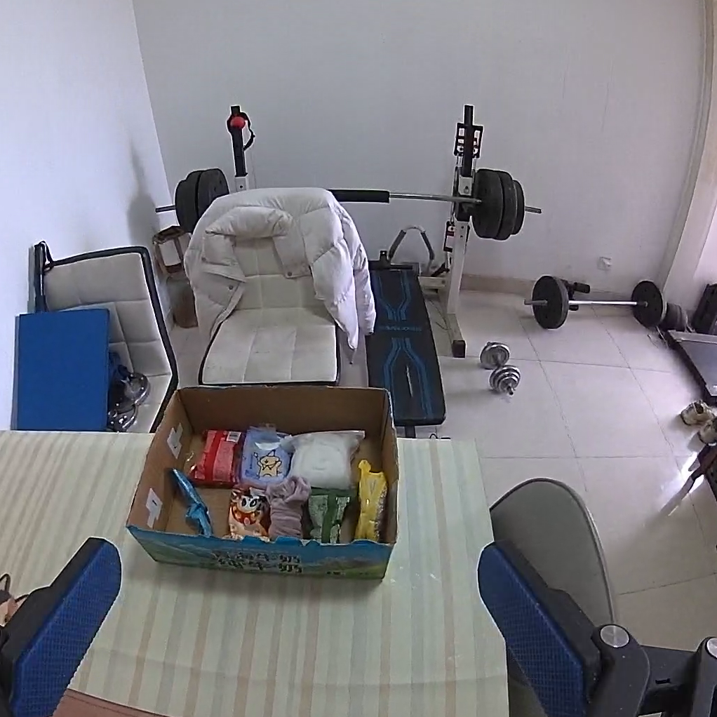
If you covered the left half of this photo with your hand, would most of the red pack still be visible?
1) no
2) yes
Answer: 1)
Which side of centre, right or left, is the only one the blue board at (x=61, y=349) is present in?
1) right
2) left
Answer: 2)
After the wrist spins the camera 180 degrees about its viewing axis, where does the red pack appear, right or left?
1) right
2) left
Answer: 1)
